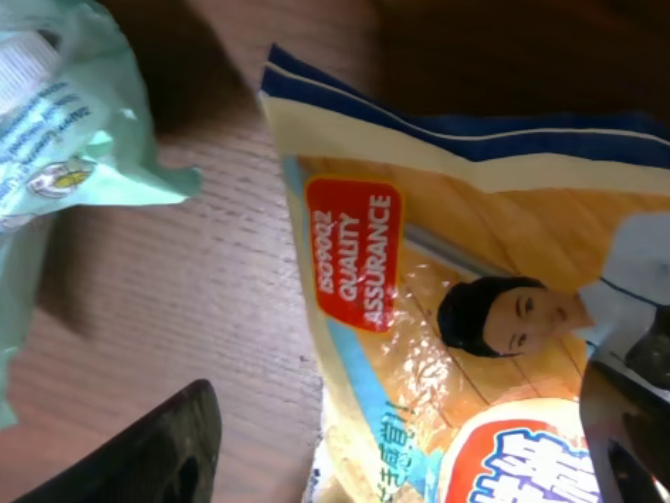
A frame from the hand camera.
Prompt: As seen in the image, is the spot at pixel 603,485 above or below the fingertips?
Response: below

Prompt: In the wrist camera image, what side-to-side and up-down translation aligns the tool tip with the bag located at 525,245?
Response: 1.0in right, 1.4in up

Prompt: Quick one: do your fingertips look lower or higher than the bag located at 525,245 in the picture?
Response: lower

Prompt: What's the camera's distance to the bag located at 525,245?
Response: 3.3in

